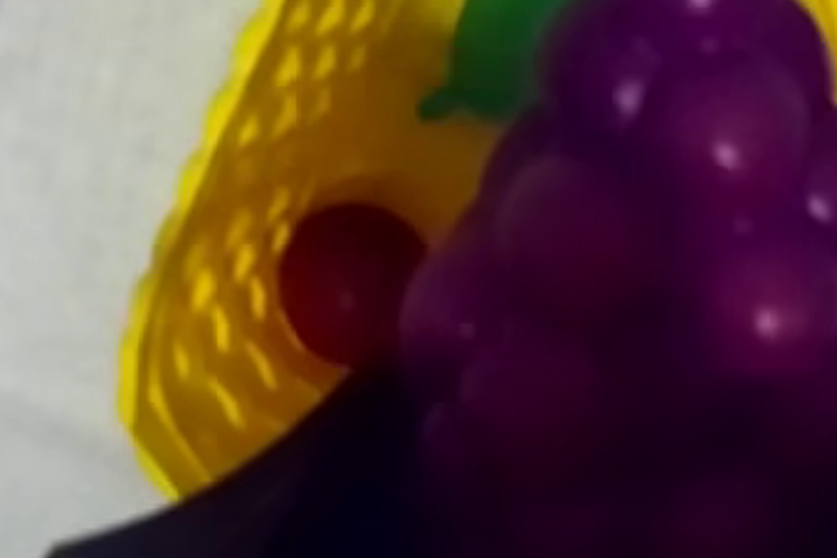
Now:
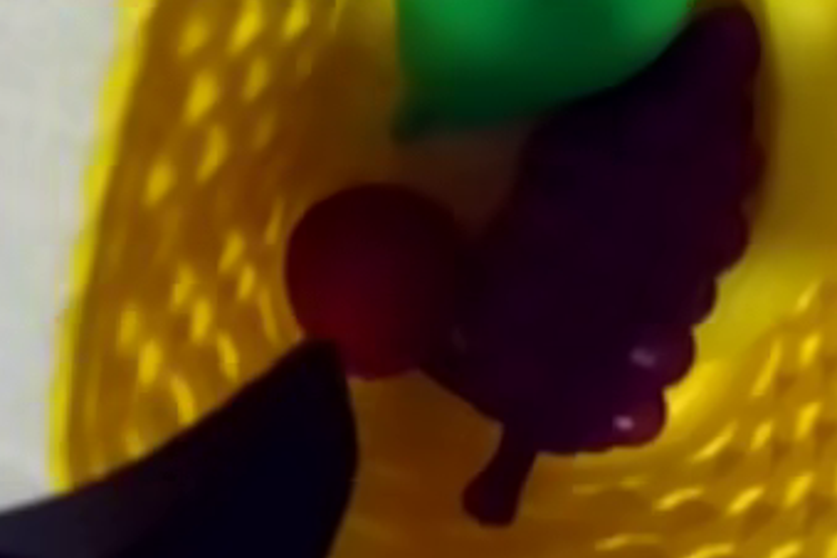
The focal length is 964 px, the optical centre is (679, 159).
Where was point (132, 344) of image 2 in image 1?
[199, 269]
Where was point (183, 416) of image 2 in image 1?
[226, 341]
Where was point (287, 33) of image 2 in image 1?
[354, 27]
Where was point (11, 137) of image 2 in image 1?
[73, 90]
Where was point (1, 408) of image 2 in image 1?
[21, 338]
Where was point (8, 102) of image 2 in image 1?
[75, 59]
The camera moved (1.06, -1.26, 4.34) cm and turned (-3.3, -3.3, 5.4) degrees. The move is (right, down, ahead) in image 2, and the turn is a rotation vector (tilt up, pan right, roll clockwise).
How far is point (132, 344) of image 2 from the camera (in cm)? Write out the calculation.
In image 1: (199, 269)
Lens distortion: too large to triangulate
Depth ≈ 16.0 cm
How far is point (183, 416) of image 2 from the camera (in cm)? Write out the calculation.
In image 1: (226, 341)
Lens distortion: too large to triangulate
Depth ≈ 17.9 cm
